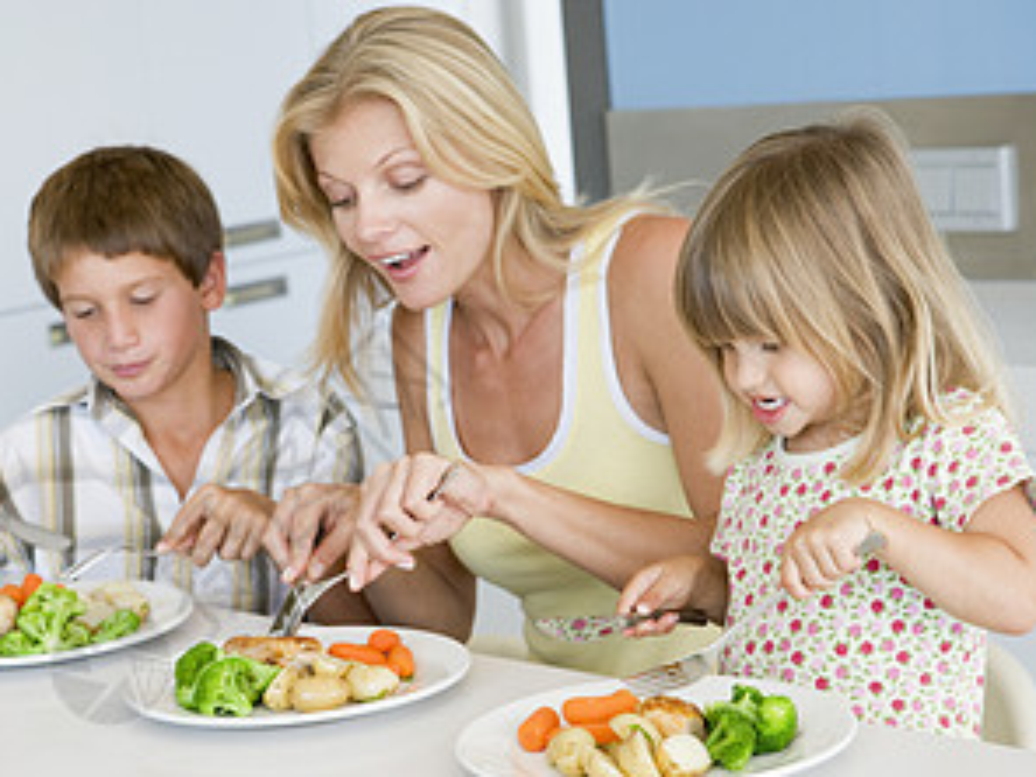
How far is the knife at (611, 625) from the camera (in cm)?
218.0
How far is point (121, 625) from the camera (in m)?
1.975
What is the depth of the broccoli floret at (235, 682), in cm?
165.4
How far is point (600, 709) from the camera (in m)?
1.532
